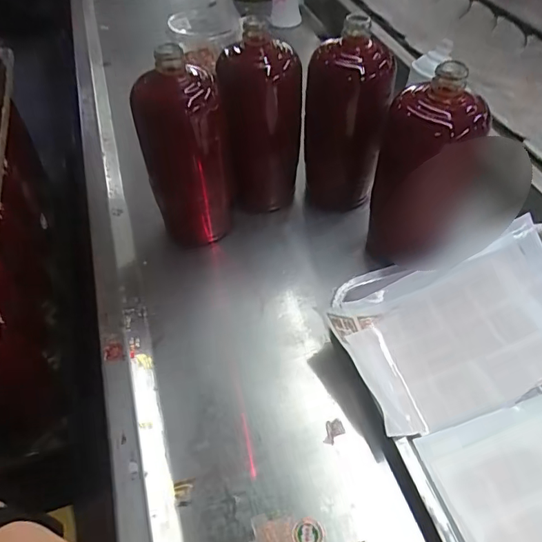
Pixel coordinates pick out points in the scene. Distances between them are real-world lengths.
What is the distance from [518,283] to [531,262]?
1.14 inches

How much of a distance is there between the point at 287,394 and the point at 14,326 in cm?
45.0

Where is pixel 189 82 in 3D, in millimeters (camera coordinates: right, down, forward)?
(-70, -163, 426)

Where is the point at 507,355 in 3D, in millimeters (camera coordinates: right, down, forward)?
(203, 73, 419)

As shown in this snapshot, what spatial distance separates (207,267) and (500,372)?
0.294 m

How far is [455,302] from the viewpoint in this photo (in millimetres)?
455

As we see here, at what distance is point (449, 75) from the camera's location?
15.58 inches

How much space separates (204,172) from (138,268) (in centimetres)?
12.0

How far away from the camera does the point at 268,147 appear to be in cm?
53.1

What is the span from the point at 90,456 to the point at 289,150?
41.9 cm

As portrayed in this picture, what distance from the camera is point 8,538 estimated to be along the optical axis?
238 mm

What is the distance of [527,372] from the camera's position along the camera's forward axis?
40.8 cm

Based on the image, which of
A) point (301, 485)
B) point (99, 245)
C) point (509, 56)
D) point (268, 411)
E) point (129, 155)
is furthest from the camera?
point (129, 155)

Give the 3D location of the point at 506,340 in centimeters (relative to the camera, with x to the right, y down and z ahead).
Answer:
(20.7, 6.1, 42.8)

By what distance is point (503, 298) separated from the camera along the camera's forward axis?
1.482 ft

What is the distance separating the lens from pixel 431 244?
0.483m

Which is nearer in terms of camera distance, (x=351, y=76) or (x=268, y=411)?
(x=268, y=411)

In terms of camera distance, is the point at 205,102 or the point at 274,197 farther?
the point at 274,197

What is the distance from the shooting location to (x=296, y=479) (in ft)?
1.167

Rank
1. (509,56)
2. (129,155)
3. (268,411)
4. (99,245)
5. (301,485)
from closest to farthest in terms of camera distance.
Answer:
(301,485)
(268,411)
(99,245)
(509,56)
(129,155)

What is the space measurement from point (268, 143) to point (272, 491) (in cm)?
34.4

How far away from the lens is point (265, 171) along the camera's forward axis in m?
0.539

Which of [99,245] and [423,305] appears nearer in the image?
[423,305]
